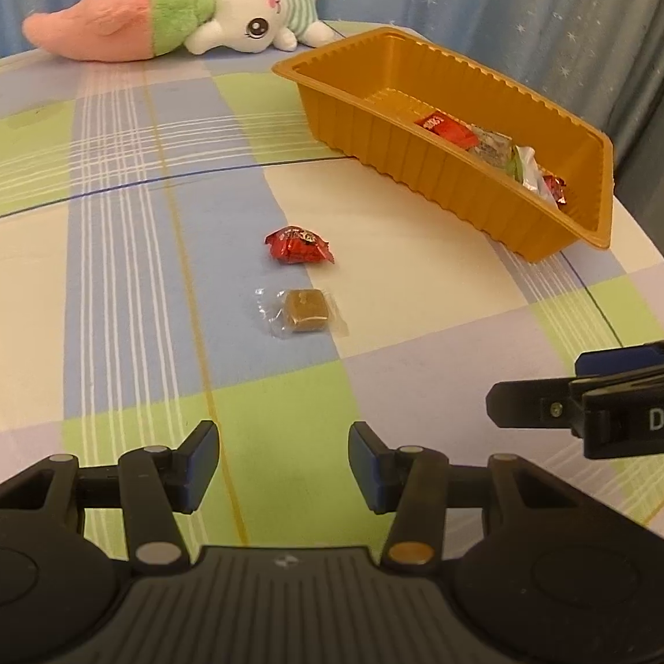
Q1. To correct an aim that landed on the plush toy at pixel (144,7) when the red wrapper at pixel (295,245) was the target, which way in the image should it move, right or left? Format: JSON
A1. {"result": "right"}

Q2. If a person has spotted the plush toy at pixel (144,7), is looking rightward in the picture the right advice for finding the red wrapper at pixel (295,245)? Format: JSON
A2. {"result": "yes"}

